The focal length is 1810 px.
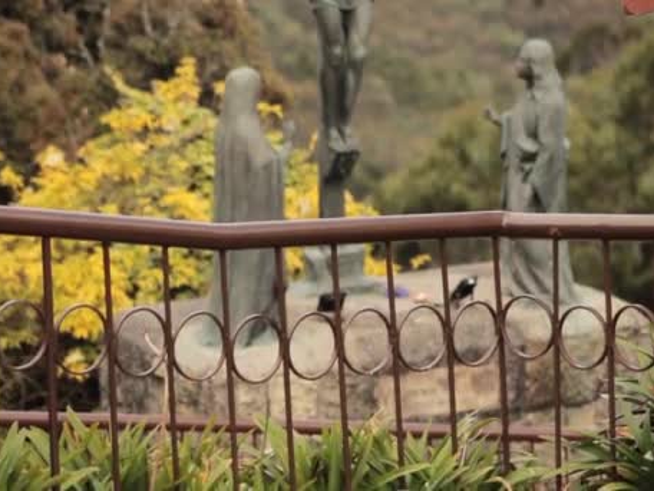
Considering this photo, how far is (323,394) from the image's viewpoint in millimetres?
10964

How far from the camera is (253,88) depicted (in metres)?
10.7

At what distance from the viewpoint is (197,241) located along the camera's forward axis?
16.6 feet

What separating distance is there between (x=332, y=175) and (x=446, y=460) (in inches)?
275

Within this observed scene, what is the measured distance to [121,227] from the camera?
5.01 metres

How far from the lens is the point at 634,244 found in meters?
19.7

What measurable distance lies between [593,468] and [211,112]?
380 inches

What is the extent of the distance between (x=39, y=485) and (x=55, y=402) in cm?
27

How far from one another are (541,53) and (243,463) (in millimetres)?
6776

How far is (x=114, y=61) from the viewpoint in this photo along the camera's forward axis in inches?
643

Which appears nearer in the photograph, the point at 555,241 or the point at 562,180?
the point at 555,241

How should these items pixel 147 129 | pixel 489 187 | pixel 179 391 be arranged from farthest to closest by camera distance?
pixel 489 187, pixel 147 129, pixel 179 391

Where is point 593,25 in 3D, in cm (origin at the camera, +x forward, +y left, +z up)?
(2517, -371, 307)

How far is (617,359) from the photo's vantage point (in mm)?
5114

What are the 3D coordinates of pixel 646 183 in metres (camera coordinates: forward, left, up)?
(19.20, -3.40, 0.66)

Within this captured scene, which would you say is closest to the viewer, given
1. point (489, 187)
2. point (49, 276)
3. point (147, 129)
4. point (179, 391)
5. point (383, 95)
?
point (49, 276)

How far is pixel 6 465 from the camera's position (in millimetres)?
5117

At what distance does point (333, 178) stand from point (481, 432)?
19.5 feet

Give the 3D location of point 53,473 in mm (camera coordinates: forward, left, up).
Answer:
(5083, 765, -637)

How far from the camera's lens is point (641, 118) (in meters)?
19.7

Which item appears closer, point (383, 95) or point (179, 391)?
point (179, 391)

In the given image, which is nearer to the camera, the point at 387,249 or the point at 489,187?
the point at 387,249

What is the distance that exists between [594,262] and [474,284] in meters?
8.87
